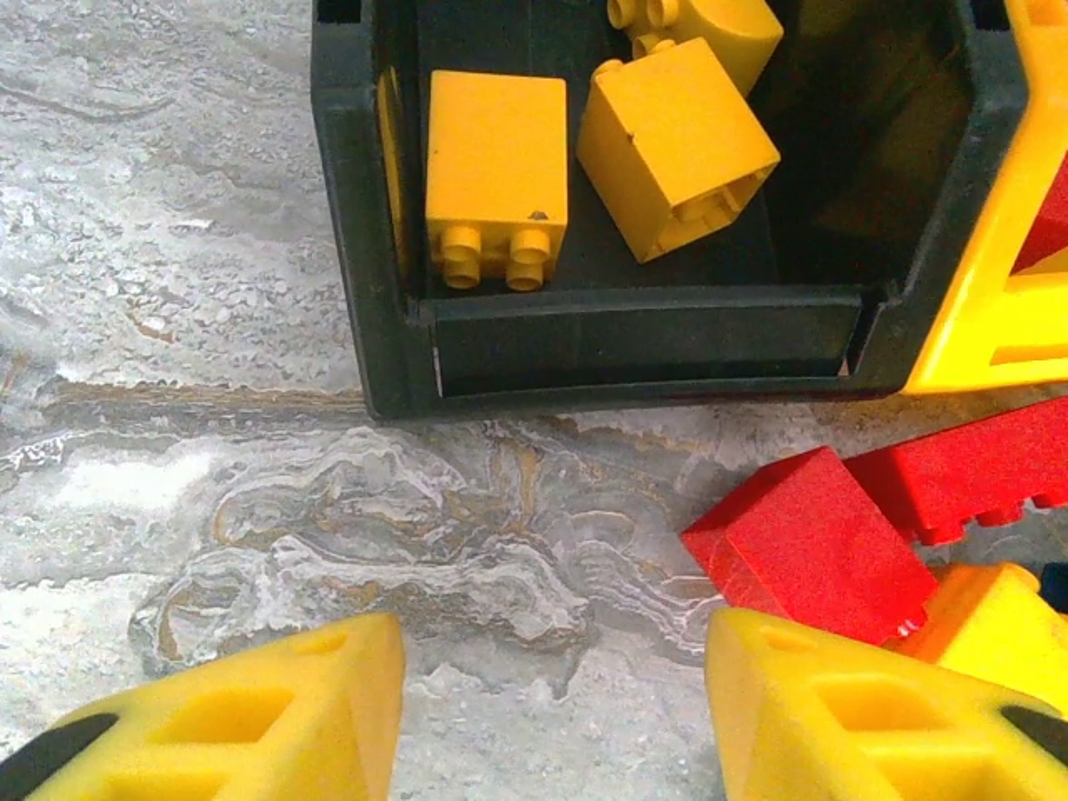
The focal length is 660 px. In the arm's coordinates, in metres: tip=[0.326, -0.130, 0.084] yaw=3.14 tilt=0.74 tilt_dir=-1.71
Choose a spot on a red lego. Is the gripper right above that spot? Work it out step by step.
Red lego: at (798, 546)
Spot straight below the gripper: (516, 625)
Offset right in the image ~ 0.057 m
Offset up in the image ~ 0.017 m
Image right, in the arm's axes = (cos(yaw), sin(yaw)) = (cos(3.14), sin(3.14)) = (-1.000, 0.002)
Image up, in the arm's axes = (-sin(yaw), cos(yaw)) = (-0.002, -1.000)
Move = offset right * image right + offset up * image up = 0.057 * (-1.000, 0.002) + 0.017 * (-0.002, -1.000) = (-0.057, -0.017) m
Target = tip + move = (0.326, -0.130) + (-0.057, -0.017) = (0.269, -0.147) m
Length of the move = sqrt((-0.057)**2 + (-0.017)**2) = 0.059 m
Lined up (within 0.02 m)? 0.059 >= 0.02, so no
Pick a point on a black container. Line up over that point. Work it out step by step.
Black container: at (891, 100)
Spot straight below the gripper: (516, 625)
Offset right in the image ~ 0.072 m
Offset up in the image ~ 0.105 m
Image right, in the arm's axes = (cos(yaw), sin(yaw)) = (cos(3.14), sin(3.14)) = (-1.000, 0.002)
Image up, in the arm's axes = (-sin(yaw), cos(yaw)) = (-0.002, -1.000)
Move = offset right * image right + offset up * image up = 0.072 * (-1.000, 0.002) + 0.105 * (-0.002, -1.000) = (-0.072, -0.105) m
Target = tip + move = (0.326, -0.130) + (-0.072, -0.105) = (0.254, -0.235) m
Length of the move = sqrt((-0.072)**2 + (-0.105)**2) = 0.127 m
Lined up already (within 0.02 m)? 0.127 >= 0.02, so no
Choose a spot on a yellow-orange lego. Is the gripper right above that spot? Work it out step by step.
Yellow-orange lego: at (498, 125)
Spot straight below the gripper: (516, 625)
Offset right in the image ~ -0.008 m
Offset up in the image ~ 0.111 m
Image right, in the arm's axes = (cos(yaw), sin(yaw)) = (cos(3.14), sin(3.14)) = (-1.000, 0.002)
Image up, in the arm's axes = (-sin(yaw), cos(yaw)) = (-0.002, -1.000)
Move = offset right * image right + offset up * image up = -0.008 * (-1.000, 0.002) + 0.111 * (-0.002, -1.000) = (0.008, -0.111) m
Target = tip + move = (0.326, -0.130) + (0.008, -0.111) = (0.334, -0.241) m
Length of the move = sqrt(0.008**2 + (-0.111)**2) = 0.111 m
Lined up (within 0.02 m)? 0.111 >= 0.02, so no
